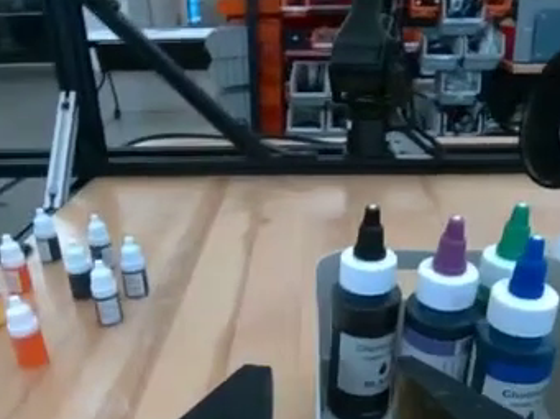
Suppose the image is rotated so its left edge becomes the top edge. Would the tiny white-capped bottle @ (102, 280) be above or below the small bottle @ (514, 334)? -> Above.
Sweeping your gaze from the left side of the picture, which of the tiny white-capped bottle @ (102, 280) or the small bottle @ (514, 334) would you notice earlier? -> The tiny white-capped bottle.
